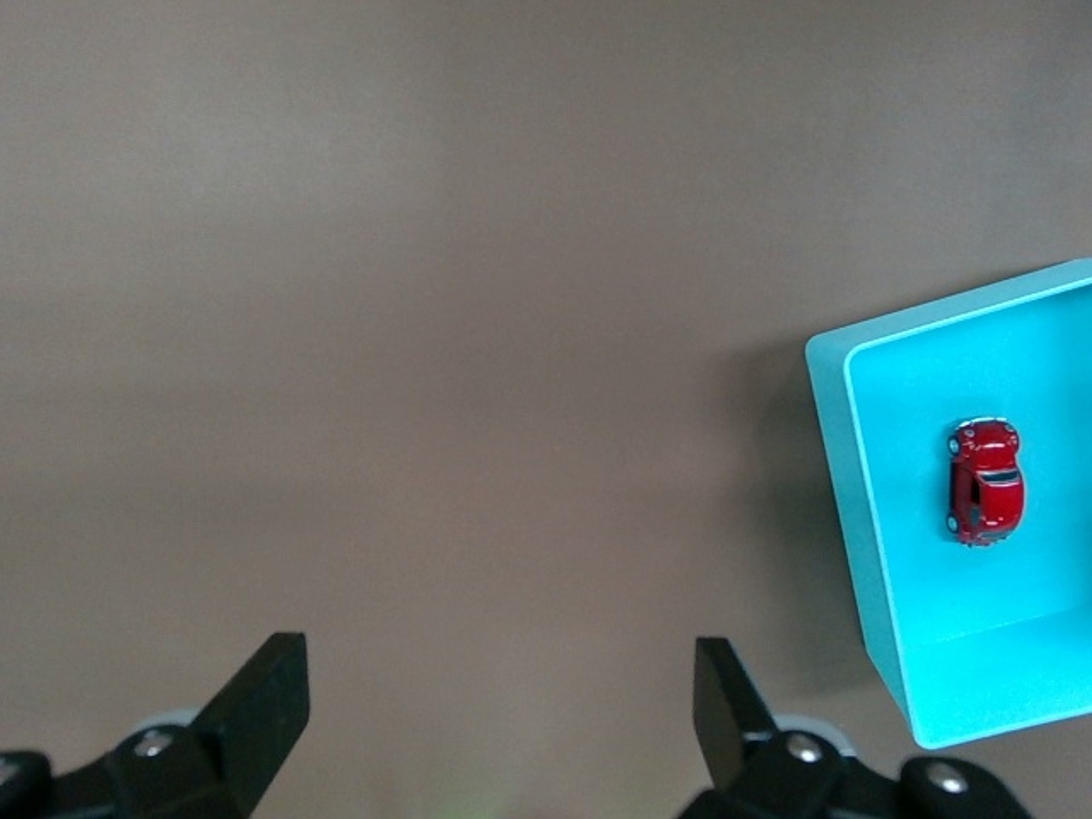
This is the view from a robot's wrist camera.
Query: If the photo were flipped vertically, which side would the toy be on, left or right?
Result: Right.
Query: If the toy gets towed away from the middle of the image, which side goes last, right or left?
Result: Left.
